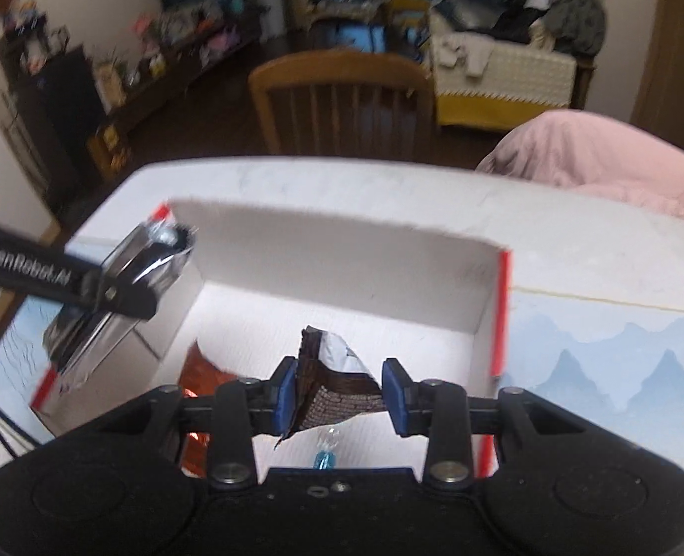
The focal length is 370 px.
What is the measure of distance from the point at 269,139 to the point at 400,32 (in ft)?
11.840

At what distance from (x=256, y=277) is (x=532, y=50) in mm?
1730

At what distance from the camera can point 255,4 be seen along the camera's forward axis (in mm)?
3412

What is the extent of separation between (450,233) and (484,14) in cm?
229.0

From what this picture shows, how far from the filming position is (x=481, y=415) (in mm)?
86

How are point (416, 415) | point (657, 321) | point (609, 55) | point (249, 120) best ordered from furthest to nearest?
point (249, 120), point (609, 55), point (657, 321), point (416, 415)

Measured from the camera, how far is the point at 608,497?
1.60 inches

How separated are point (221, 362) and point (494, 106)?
5.781ft

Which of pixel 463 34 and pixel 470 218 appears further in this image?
pixel 463 34

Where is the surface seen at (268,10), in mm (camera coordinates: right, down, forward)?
(-874, -3167, 3498)

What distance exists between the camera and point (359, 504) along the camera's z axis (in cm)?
5.0

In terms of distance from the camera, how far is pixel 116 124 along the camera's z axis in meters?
1.947

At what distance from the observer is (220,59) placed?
3.010 meters

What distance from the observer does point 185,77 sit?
2617 millimetres

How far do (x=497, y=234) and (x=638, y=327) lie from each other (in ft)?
0.615

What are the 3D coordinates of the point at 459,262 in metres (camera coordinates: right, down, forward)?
(0.081, -0.011, 0.248)

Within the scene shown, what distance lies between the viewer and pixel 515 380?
27.3cm

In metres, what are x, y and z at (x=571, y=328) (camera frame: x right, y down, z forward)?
(0.213, 0.047, 0.296)

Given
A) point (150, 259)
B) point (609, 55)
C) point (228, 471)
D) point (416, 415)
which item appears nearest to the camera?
point (228, 471)

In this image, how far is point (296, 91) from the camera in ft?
2.981

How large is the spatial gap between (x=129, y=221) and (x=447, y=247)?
0.431 m

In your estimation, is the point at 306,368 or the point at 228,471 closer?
the point at 228,471

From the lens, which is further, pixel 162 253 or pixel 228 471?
pixel 162 253
